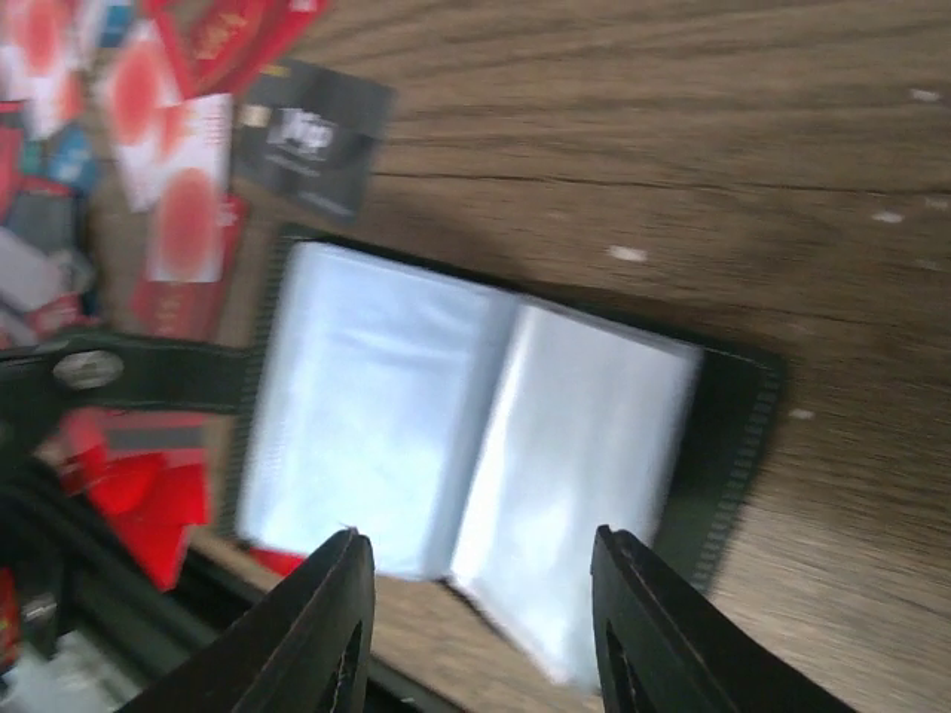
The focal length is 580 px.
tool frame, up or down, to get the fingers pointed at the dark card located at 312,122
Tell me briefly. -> Move the gripper up.
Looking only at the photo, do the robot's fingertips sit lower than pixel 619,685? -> No.
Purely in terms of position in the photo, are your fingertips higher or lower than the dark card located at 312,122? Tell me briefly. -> The fingertips are lower in the photo.
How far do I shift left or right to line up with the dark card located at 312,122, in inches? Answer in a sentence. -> I need to move sideways to line up with the dark card located at 312,122, and the move is 2.7 in to the left.
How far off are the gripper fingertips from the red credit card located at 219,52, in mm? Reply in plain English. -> Straight-line range from the fingertips to the red credit card located at 219,52: 269 mm.
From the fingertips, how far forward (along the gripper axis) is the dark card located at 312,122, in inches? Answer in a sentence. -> The approach-axis offset between the TCP and the dark card located at 312,122 is 7.0 in.
